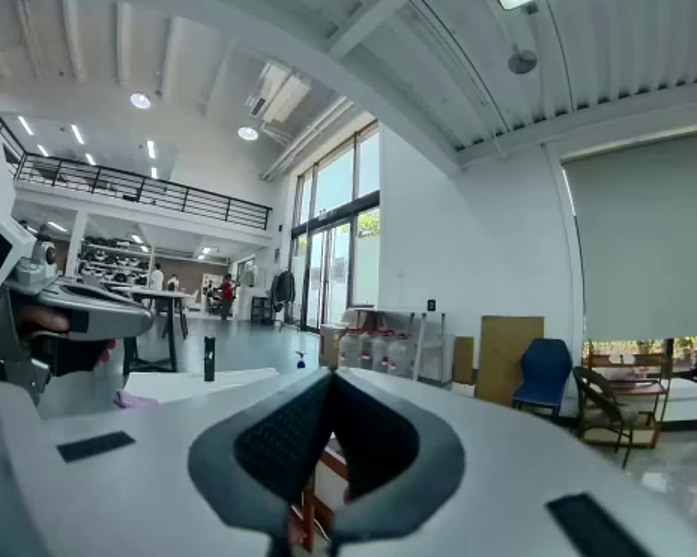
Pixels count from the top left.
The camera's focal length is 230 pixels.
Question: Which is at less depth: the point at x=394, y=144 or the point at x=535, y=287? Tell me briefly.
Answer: Closer: the point at x=535, y=287

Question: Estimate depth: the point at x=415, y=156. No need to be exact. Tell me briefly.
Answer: 2.9 metres.

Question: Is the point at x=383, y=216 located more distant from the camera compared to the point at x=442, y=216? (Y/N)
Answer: Y

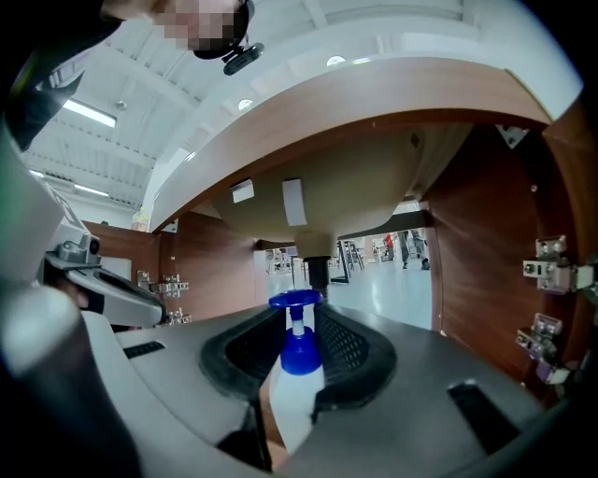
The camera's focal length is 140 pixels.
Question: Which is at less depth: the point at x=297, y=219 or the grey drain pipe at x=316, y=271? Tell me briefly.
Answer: Closer: the point at x=297, y=219

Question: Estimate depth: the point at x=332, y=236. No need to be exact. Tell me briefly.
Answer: 0.2 metres.

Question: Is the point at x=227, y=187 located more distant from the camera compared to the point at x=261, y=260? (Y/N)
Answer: N

